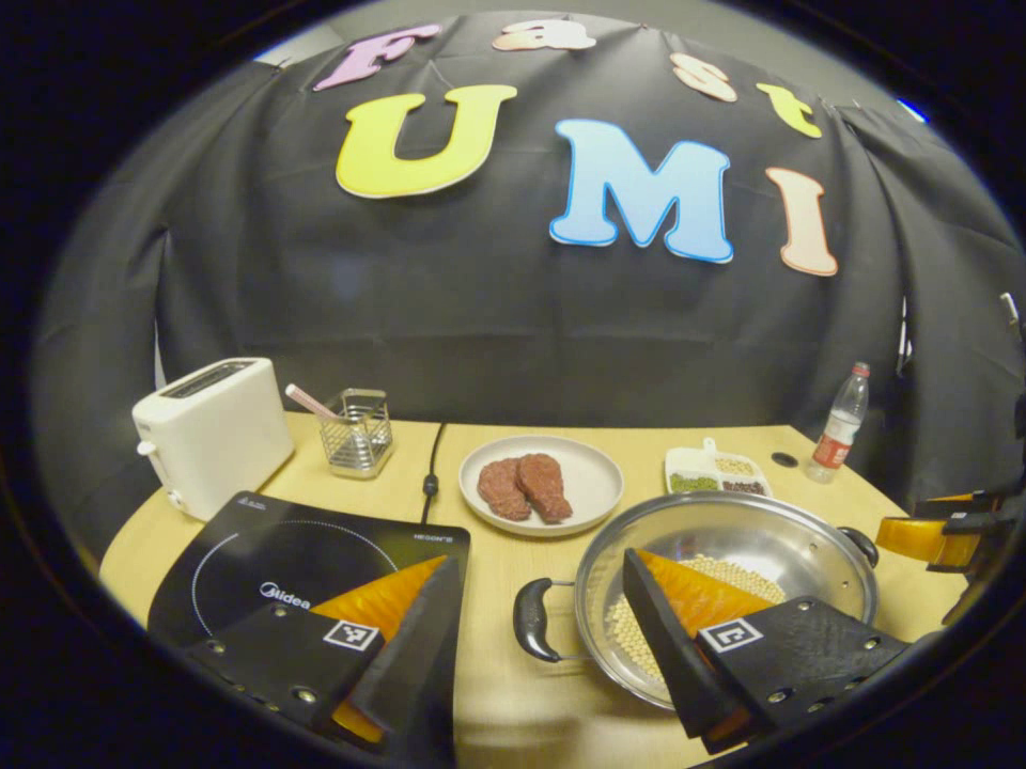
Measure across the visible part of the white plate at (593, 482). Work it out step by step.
Actual span ≈ 21.4 cm
Edges: (460, 485), (623, 485)
Span in pixels = 623 - 460 = 163 px
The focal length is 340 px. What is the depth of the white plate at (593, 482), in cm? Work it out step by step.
Distance from the camera = focal length * actual span / span in pixels = 340 * 21.4 / 163 = 44.6 cm
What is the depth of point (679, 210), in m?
0.534
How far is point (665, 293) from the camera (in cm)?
58.4
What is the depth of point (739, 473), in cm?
44.6
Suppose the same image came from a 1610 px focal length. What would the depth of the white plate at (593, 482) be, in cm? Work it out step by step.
Distance from the camera = focal length * actual span / span in pixels = 1610 * 21.4 / 163 = 211.4 cm
